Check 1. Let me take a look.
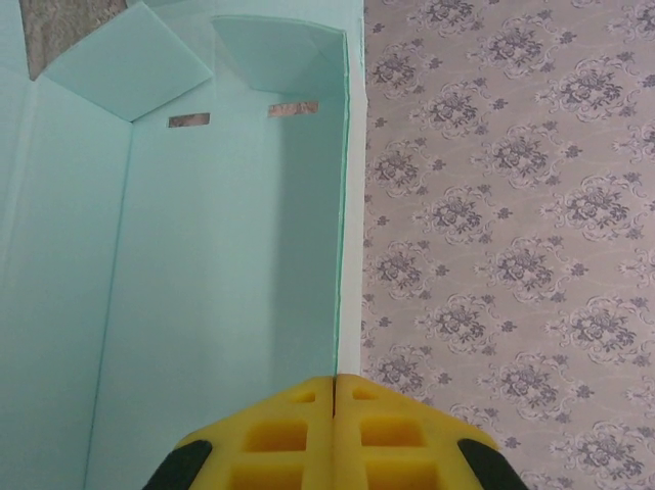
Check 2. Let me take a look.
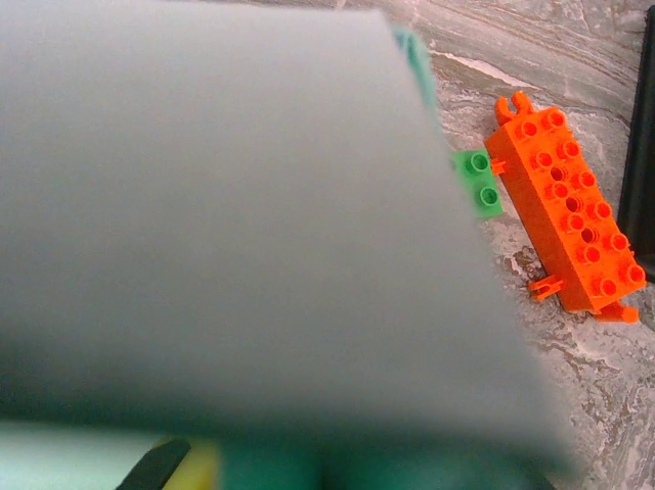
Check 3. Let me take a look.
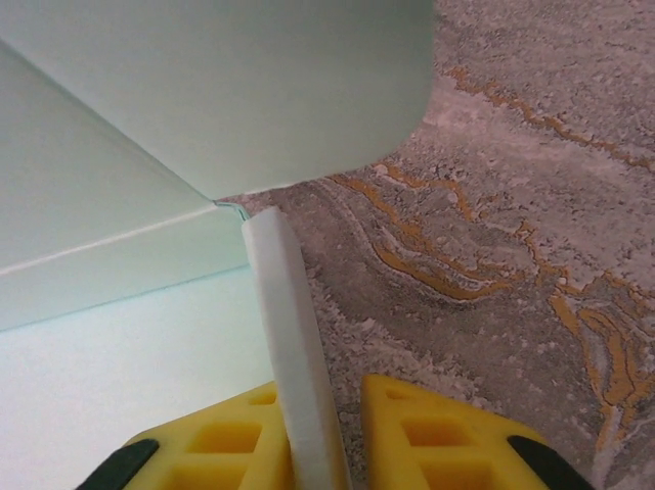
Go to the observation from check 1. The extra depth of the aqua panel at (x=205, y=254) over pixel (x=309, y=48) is 2 centimeters.
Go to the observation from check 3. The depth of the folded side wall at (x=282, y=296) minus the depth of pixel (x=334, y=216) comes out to -5 centimeters.
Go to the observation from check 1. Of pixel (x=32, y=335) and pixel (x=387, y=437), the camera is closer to pixel (x=387, y=437).
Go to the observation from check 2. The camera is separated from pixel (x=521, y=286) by 19 centimeters.
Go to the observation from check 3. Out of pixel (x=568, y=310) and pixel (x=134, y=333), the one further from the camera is pixel (x=134, y=333).
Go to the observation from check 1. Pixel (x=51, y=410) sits 14 centimeters from the camera.
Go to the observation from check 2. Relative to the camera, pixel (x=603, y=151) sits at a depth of 22 centimeters.
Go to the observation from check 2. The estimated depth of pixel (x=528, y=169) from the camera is 19 centimeters.
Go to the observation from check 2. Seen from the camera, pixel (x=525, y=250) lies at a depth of 20 centimeters.
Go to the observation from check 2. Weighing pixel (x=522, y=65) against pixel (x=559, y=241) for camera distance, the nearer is pixel (x=559, y=241).
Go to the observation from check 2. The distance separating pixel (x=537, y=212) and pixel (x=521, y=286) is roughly 4 centimeters.
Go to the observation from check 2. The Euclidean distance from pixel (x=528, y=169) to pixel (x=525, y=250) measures 4 centimeters.
